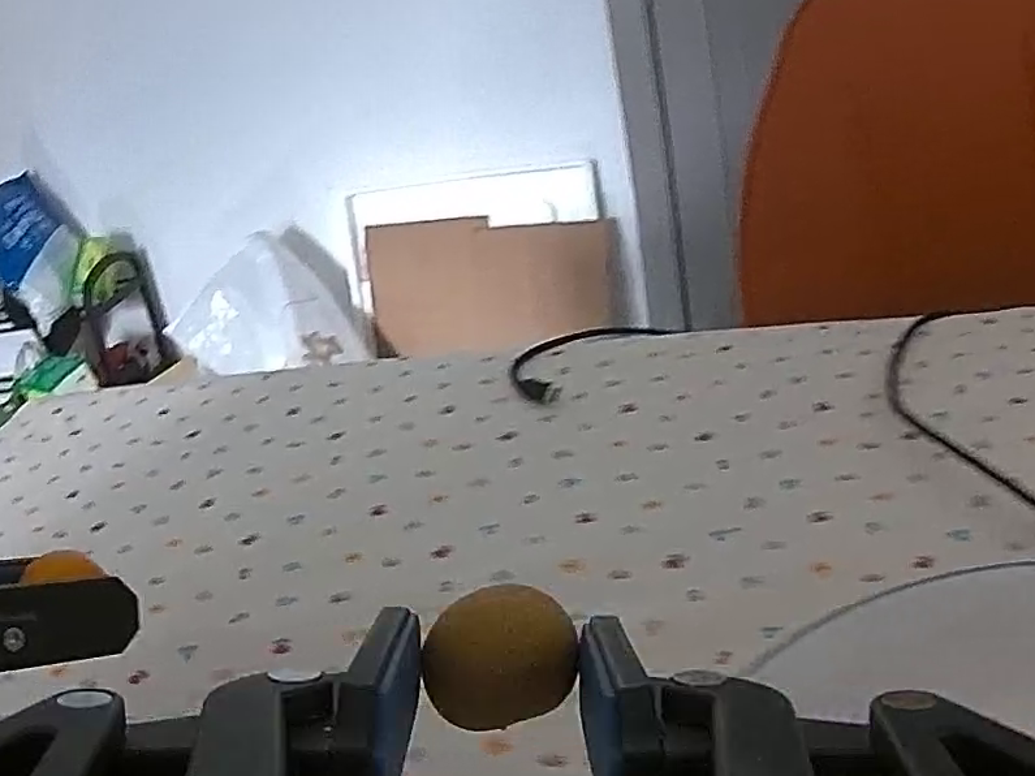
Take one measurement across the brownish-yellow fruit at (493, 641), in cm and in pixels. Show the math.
True size ≈ 2.0 cm
Endpoints: (476, 591), (522, 721)
Apparent size = √((522 - 476)² + (721 - 591)²) = 138 px
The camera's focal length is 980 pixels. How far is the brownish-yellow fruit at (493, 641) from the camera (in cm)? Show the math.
Distance from the camera = focal length × true size / apparent size = 980 × 2.0 / 138 = 14.2 cm
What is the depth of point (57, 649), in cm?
18.4
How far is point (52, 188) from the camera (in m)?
1.876
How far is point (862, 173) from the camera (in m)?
0.611
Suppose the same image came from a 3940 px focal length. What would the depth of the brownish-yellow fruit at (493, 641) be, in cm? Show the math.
Distance from the camera = focal length × true size / apparent size = 3940 × 2.0 / 138 = 57.1 cm
